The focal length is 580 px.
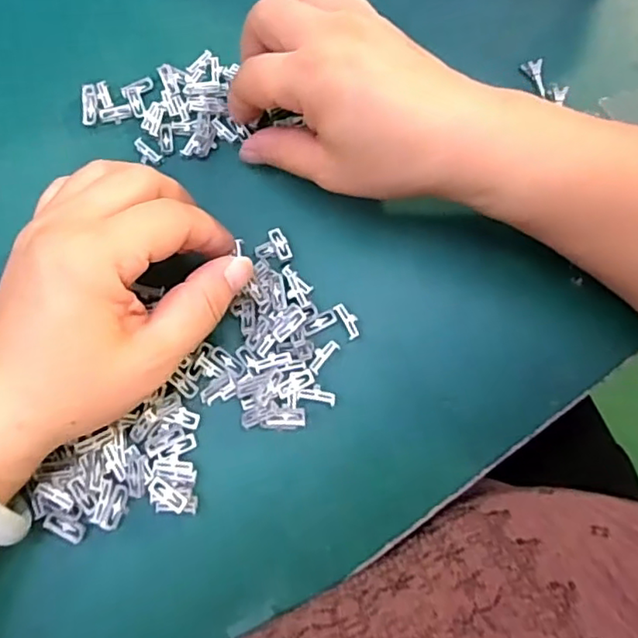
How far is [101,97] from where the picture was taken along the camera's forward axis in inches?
10.86

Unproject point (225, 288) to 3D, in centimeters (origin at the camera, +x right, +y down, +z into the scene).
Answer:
(-3.8, -1.4, 22.8)

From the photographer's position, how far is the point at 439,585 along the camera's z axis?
0.234 m

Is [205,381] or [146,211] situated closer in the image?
[146,211]

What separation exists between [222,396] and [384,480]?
0.076 meters

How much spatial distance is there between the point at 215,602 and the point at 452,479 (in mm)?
106

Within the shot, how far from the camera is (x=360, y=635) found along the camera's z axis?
22.6 cm

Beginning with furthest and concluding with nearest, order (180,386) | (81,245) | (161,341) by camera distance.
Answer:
(180,386), (161,341), (81,245)

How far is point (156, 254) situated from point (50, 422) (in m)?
0.066

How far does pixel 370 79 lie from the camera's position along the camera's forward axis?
0.209 meters

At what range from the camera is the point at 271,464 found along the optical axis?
0.260 m

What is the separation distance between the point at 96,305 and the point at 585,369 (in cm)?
21.3

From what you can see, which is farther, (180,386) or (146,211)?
(180,386)

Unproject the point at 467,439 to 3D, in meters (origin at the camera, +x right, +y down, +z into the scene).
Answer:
(0.062, 0.047, 0.270)

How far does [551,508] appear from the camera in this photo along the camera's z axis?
0.253 metres

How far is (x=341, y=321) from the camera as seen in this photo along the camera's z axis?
0.269m

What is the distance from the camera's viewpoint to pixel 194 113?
0.910ft

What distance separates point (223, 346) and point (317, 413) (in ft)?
0.165

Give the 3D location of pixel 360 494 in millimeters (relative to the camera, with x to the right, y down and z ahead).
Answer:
(15, 68, 264)

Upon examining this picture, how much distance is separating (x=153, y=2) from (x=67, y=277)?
0.637ft

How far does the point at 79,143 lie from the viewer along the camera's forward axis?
27.7cm

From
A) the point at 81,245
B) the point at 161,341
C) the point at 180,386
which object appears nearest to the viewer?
the point at 81,245
